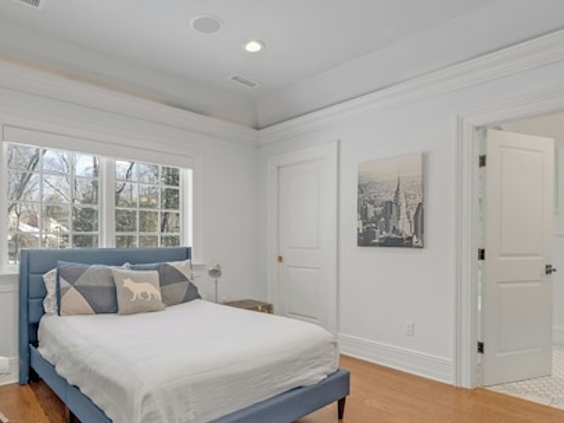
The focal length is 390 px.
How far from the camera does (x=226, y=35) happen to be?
10.7ft

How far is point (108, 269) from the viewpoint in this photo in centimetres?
298

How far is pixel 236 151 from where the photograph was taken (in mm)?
4768

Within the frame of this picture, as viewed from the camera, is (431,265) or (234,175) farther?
(234,175)

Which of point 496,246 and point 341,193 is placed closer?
point 496,246

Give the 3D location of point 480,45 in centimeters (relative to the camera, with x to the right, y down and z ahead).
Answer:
(144, -121, 319)

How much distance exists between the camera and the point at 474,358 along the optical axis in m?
3.19

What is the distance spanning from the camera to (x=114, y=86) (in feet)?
11.9

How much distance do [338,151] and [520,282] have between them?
1975mm

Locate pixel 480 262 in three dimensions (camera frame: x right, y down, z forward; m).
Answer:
(1.55, 0.42, 3.27)

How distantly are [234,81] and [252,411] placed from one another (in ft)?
10.8

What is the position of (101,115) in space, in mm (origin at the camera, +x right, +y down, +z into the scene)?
(-1683, -881, 3549)

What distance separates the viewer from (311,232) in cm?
438

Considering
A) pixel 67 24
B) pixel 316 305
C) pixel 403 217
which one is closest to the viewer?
pixel 67 24

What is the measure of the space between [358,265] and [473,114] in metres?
1.60

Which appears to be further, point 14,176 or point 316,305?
point 316,305

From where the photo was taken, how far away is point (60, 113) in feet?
10.7

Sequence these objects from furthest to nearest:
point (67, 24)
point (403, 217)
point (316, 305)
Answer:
point (316, 305)
point (403, 217)
point (67, 24)

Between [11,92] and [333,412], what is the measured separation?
11.3 ft

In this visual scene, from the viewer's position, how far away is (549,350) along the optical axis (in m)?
3.56

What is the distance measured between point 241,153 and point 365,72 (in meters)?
1.71

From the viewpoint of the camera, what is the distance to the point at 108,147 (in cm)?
357

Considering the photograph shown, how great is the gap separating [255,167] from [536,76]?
291 cm
